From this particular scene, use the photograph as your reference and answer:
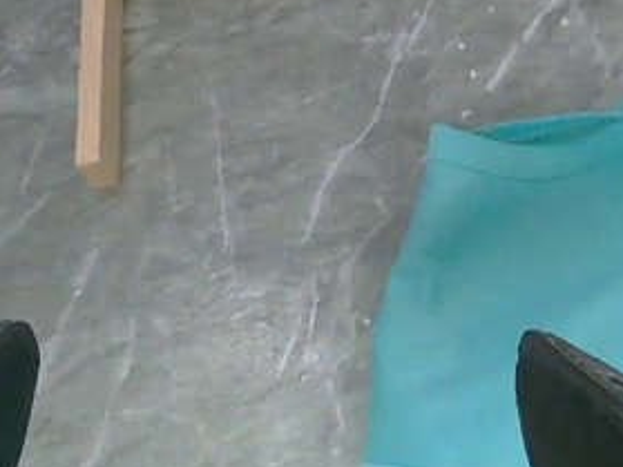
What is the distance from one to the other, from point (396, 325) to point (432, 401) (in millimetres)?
35

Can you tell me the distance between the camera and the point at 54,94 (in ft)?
1.388

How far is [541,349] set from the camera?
0.142 m

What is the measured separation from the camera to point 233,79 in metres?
0.407

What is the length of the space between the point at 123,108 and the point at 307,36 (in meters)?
0.093

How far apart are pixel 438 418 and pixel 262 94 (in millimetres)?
173

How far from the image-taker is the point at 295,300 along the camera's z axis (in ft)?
1.175

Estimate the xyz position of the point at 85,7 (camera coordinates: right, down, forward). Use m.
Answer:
(-0.107, -0.107, 0.412)

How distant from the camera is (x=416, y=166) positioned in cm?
37.3

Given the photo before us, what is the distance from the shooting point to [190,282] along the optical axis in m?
0.370

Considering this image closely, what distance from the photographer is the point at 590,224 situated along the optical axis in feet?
1.137

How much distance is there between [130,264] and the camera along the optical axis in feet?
1.241

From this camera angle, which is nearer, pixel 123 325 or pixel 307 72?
pixel 123 325

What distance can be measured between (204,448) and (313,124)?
0.484ft

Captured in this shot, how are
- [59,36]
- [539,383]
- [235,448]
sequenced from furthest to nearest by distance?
[59,36]
[235,448]
[539,383]

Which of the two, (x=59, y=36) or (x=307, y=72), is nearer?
(x=307, y=72)

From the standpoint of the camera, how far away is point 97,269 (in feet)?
1.249

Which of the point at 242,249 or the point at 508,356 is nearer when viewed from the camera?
the point at 508,356

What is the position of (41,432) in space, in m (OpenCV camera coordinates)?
(-0.111, 0.082, 0.355)

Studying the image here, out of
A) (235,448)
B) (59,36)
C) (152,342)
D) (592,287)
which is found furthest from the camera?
(59,36)

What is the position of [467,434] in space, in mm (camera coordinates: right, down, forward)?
(53, 68, 299)

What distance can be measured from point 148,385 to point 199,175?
0.096 meters

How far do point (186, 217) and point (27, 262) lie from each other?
0.075m
